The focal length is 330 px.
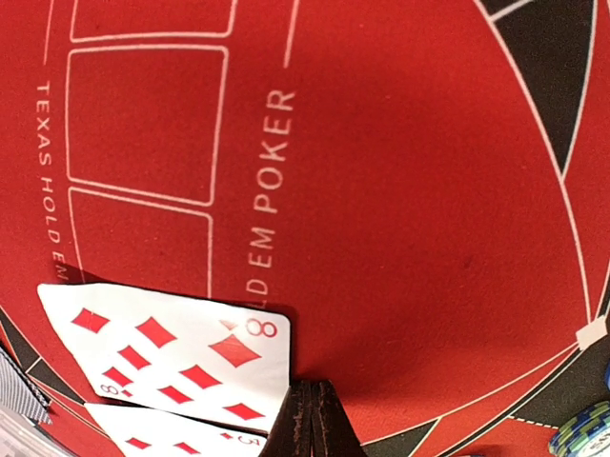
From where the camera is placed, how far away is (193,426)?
0.105 m

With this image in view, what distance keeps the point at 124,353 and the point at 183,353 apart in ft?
0.084

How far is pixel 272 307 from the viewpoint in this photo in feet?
0.264

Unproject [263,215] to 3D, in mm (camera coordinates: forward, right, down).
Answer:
(71, -9, -2)

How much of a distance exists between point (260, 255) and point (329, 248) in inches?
0.63

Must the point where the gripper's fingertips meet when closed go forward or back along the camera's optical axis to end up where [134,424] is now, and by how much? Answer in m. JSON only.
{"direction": "forward", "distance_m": 0.017}

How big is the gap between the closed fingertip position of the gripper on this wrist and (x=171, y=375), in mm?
46

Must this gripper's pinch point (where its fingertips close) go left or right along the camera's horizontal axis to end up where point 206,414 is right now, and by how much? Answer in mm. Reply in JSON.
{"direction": "left", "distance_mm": 38}

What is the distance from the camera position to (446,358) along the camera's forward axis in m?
0.082

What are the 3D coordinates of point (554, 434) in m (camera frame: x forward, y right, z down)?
(0.098, 0.115, 0.096)

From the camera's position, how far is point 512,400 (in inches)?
3.48

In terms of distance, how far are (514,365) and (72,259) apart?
0.142 metres

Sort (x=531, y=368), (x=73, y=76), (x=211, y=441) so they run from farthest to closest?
1. (x=211, y=441)
2. (x=531, y=368)
3. (x=73, y=76)

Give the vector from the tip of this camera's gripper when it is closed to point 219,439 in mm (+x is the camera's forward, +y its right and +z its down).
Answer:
(13, -36, 32)

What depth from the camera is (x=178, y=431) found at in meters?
0.109

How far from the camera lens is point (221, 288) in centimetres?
7.9

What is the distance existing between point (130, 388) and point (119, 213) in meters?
0.073

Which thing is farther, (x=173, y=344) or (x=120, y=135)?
(x=173, y=344)

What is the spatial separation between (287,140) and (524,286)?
0.070 meters

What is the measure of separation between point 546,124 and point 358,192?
0.151ft

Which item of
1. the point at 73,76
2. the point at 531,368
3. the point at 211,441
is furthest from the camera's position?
the point at 211,441

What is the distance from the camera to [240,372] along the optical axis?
0.293 ft

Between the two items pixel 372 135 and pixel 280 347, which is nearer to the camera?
pixel 372 135

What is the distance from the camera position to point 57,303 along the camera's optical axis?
0.089 meters

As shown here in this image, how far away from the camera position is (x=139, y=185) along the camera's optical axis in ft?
0.233

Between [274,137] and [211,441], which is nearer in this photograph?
[274,137]

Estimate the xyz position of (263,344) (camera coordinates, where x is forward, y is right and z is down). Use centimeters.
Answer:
(8.4, -1.2, 3.2)
